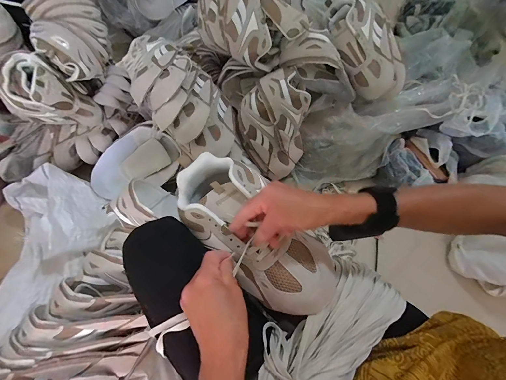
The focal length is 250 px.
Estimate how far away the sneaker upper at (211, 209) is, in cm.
36.4
